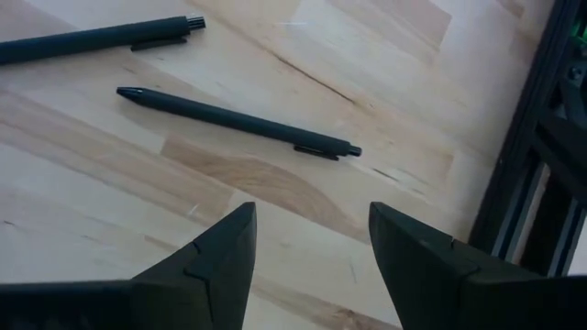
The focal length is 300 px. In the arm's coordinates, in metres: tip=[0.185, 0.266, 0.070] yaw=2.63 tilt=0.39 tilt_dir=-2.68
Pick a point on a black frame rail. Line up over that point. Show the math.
Black frame rail: at (537, 137)
Spot straight below the gripper: (280, 190)
Error right in the picture ≈ 0.181 m
Error up in the picture ≈ 0.034 m
Picture right, in the arm's axes = (cos(yaw), sin(yaw)) = (cos(2.63), sin(2.63)) = (-0.872, 0.490)
Picture up, in the arm's axes = (-sin(yaw), cos(yaw)) = (-0.490, -0.872)
Move = error right * picture right + error up * picture up = 0.181 * (-0.872, 0.490) + 0.034 * (-0.490, -0.872) = (-0.174, 0.059) m
New position = tip + move = (0.185, 0.266) + (-0.174, 0.059) = (0.011, 0.325) m
Distance to move = sqrt((-0.174)^2 + 0.059^2) = 0.184 m
Already lined up (within 0.02 m)? 0.184 >= 0.02, so no
